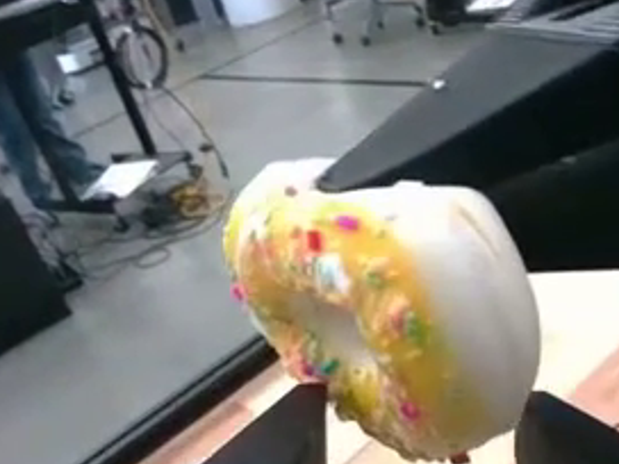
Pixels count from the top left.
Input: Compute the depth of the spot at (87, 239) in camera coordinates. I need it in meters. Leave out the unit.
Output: 3.48
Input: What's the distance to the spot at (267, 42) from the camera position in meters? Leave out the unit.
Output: 5.36
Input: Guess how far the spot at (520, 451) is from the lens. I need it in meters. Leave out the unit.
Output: 0.10
